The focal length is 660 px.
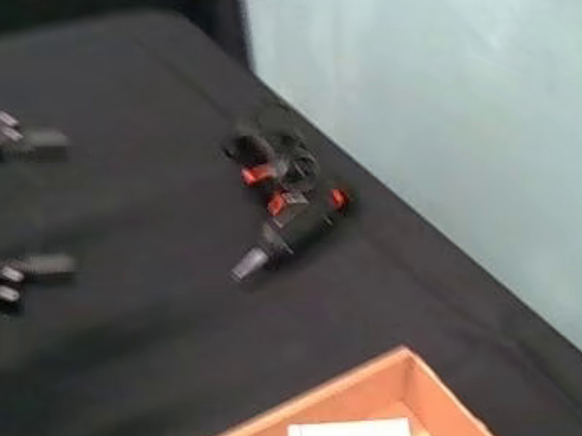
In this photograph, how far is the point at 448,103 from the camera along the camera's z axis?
0.828 m

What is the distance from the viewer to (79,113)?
1.941ft

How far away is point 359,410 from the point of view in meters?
0.355

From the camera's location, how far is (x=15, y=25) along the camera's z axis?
1.048 metres

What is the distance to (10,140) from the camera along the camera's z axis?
0.352m

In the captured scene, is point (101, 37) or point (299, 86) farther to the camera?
point (299, 86)

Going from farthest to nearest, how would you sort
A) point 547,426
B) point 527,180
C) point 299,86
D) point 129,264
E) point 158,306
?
point 299,86 → point 527,180 → point 129,264 → point 158,306 → point 547,426

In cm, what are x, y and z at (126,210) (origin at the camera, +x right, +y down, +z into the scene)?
(-12.2, -0.5, 49.4)

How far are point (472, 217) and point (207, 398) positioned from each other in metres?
0.572

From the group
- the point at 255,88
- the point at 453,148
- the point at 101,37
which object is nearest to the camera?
the point at 255,88

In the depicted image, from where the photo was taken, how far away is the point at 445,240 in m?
0.480

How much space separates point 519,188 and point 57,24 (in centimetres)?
76.6

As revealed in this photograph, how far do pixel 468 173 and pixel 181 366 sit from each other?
1.815ft

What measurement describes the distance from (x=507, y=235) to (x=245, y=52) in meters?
0.665

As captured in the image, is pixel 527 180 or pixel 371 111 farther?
pixel 371 111

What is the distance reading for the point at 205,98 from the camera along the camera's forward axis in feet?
2.034

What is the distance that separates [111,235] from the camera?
472mm

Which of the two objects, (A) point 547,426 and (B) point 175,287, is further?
(B) point 175,287

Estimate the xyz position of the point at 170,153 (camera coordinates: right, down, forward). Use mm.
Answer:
(-99, -53, 551)

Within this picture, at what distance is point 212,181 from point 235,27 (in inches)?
30.64

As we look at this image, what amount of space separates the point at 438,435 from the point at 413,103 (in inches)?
23.99

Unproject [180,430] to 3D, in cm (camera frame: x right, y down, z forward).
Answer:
(-6.0, 11.5, 35.5)

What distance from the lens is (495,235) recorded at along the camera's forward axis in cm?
82.9
